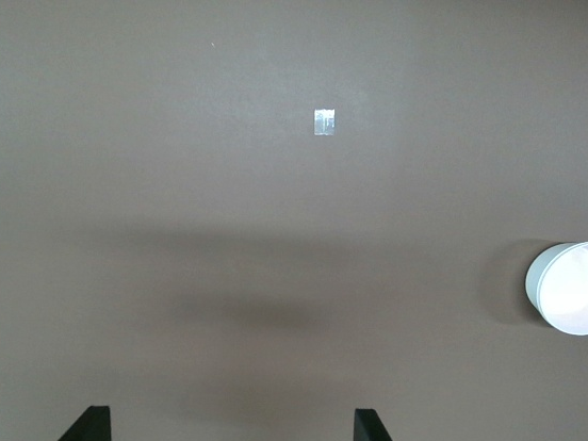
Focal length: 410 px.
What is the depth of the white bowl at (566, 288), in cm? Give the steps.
True size ≈ 11.2 cm
Edges: (560, 244), (560, 331)
Size in the image = 331 − 244 = 87 px
Depth = focal length × true size ÷ size in the image = 410 × 11.2 ÷ 87 = 52.8 cm
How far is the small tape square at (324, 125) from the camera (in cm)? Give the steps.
True size ≈ 3.1 cm
Edges: (324, 109), (324, 135)
Size in the image = 135 − 109 = 26 px
Depth = focal length × true size ÷ size in the image = 410 × 3.1 ÷ 26 = 48.9 cm
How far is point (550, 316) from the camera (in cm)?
52.7
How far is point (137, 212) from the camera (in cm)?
53.6
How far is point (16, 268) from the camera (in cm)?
56.0
